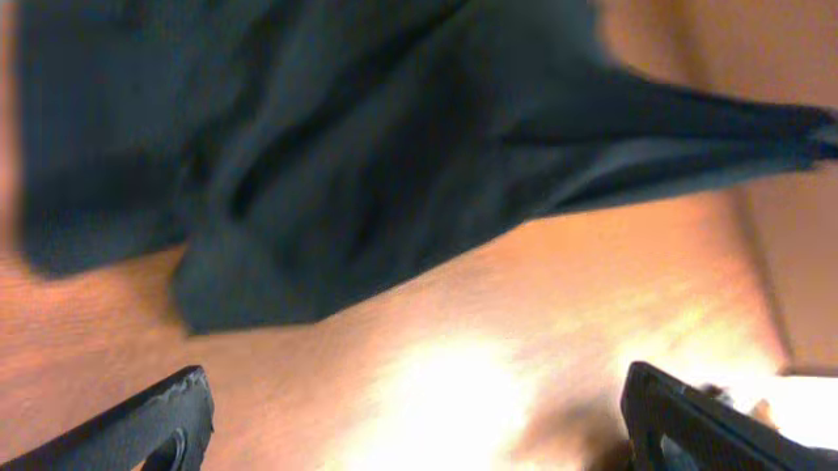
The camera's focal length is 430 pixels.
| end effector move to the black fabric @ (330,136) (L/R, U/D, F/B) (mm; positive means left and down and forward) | [+61, -6, +217] |
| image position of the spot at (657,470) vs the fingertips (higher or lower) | lower |
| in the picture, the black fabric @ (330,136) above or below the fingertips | above |
